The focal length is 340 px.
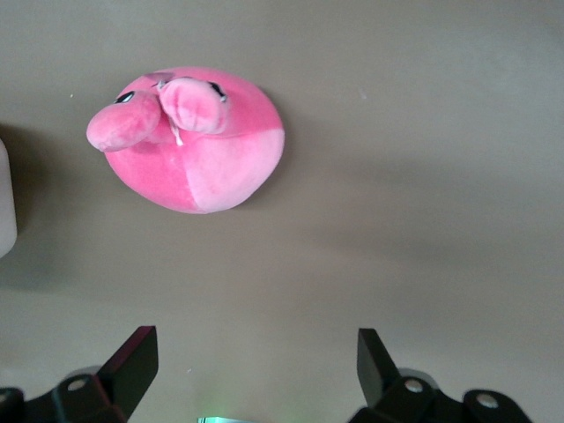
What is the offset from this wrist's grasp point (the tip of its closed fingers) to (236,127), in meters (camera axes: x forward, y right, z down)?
(0.144, -0.032, -0.137)

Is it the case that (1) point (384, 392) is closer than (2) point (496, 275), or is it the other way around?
(1) point (384, 392)

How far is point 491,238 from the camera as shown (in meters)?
0.48

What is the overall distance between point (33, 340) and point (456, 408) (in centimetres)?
66.7

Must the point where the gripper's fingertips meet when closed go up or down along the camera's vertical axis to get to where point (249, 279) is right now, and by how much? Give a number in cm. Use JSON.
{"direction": "down", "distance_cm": 4.0}

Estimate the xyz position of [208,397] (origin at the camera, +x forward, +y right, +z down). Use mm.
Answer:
(596, -133, 326)

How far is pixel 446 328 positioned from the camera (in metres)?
0.54

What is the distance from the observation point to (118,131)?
24.8 cm

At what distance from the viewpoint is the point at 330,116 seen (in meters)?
0.42

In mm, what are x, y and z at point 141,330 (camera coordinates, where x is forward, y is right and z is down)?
(143, -60, 49)

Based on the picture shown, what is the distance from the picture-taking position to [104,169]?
0.45 meters

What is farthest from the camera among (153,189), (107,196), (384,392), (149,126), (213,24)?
(107,196)

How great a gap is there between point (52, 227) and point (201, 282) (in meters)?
0.22

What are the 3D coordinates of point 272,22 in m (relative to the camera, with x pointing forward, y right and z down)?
(0.388, -0.013, -0.218)

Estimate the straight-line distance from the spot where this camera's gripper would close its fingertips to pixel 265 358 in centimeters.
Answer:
43.6

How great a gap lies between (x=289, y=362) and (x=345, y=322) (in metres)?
0.12

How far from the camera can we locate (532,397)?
0.58 metres

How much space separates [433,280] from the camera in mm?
505

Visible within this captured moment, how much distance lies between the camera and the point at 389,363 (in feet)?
0.39

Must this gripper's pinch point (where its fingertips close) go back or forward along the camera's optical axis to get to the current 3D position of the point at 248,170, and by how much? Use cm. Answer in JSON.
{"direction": "forward", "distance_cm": 17.9}

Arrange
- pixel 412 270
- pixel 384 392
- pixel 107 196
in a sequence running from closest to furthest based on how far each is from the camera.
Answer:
pixel 384 392 → pixel 107 196 → pixel 412 270

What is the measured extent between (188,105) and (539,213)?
1.582 feet

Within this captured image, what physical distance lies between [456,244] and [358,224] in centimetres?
14.7

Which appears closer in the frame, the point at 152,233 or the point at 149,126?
the point at 149,126

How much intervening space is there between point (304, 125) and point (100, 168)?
0.905 feet

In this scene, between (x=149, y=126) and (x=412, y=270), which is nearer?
(x=149, y=126)

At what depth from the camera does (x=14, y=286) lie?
0.52 m
